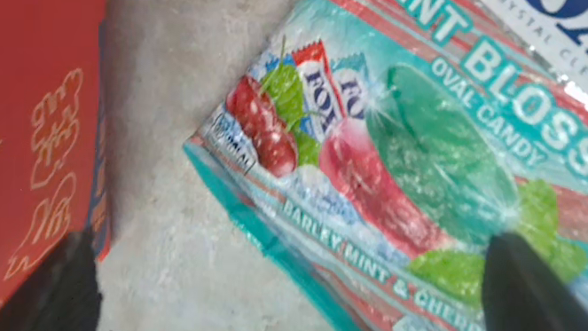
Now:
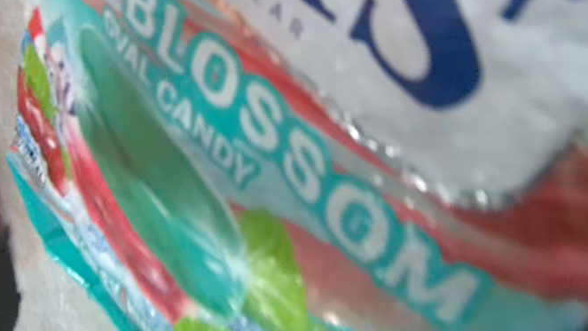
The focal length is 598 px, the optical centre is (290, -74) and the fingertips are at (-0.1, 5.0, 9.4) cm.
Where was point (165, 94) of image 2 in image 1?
[485, 113]
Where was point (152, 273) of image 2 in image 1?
[411, 224]
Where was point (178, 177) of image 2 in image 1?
[475, 161]
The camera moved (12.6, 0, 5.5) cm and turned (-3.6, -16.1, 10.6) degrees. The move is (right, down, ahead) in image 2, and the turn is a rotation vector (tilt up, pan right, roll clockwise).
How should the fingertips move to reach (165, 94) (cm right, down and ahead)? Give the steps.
Match in image 1: (485, 113)
Lens distortion: small
Without the rotation = (485, 113) rotated by (3.6, 16.1, -10.6) degrees = (724, 37)
Disparity in x = 724 - 165 = 559 px
Pixels from centre = 724 - 290 = 434 px
Depth = (focal length · move right - pixels from centre · move ahead) / disparity = (598 · 12.6 - 434 · 5.5) / 559 = (7534.8 - 2387) / 559 = 5147.8 / 559 = 9.2 cm
Right of the camera ≈ -1.9 cm
Down from the camera ≈ 2.4 cm
From the fingertips = (right, down, depth) - fingertips = (-1.9, 2.4, 9.2) - (-0.1, 5.0, 9.4) = (-1.8, -2.6, -0.2) cm
If I closed now, would that point be between the fingertips? no
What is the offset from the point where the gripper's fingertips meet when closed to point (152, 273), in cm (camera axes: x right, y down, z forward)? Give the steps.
Match in image 1: (411, 224)
Lens distortion: small
Without the rotation = (411, 224) rotated by (3.6, 16.1, -10.6) degrees = (651, 164)
Disparity in x = 651 - 152 = 499 px
Pixels from centre = 651 - 290 = 361 px
Depth = (focal length · move right - pixels from centre · move ahead) / disparity = (598 · 12.6 - 361 · 5.5) / 499 = (7534.8 - 1985.5) / 499 = 5549.3 / 499 = 11.1 cm
Right of the camera ≈ -2.5 cm
Down from the camera ≈ 6.0 cm
From the fingertips = (right, down, depth) - fingertips = (-2.5, 6.0, 11.1) - (-0.1, 5.0, 9.4) = (-2.4, 1.0, 1.7) cm
If I closed now, would that point be between the fingertips? maybe
